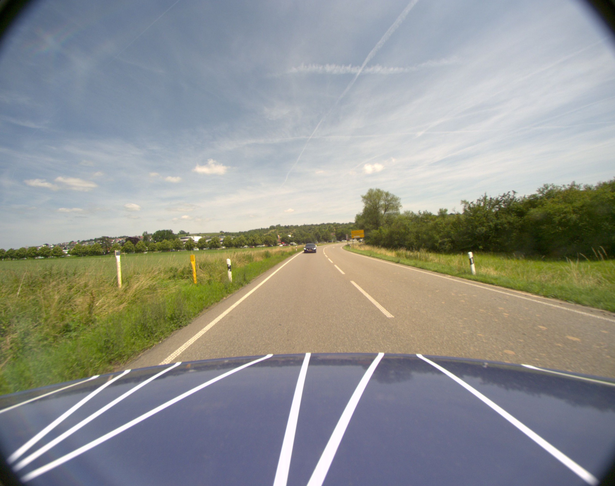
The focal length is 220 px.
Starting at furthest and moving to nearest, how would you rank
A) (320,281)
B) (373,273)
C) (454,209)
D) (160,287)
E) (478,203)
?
1. (454,209)
2. (478,203)
3. (373,273)
4. (320,281)
5. (160,287)

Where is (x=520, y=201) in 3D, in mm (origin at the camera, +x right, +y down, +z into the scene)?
(20127, -4145, 20538)

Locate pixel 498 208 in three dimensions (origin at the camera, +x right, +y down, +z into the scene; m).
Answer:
(21.74, -4.24, 24.70)

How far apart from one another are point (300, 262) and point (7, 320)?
14.3m

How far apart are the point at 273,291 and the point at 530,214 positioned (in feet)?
74.2

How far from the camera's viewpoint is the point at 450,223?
95.5ft

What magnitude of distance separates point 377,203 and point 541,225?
38710mm

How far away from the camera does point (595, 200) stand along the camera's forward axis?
597 inches

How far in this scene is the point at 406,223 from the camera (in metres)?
36.3

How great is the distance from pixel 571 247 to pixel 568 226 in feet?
8.65

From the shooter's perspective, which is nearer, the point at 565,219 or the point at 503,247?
the point at 565,219

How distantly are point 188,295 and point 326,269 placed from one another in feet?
27.0

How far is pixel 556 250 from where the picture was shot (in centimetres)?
1845

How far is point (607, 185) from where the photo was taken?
15285mm

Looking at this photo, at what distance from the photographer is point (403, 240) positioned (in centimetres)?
3900

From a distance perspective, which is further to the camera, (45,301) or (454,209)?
(454,209)

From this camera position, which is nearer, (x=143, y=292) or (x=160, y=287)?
(x=143, y=292)

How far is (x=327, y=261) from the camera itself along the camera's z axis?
18.1m

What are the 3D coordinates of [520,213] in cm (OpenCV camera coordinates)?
(2132, -319, 2173)

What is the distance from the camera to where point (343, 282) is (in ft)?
28.9

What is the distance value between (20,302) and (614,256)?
30637 millimetres

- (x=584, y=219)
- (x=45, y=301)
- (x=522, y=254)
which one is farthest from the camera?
(x=522, y=254)

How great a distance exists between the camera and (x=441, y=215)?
31.1 m
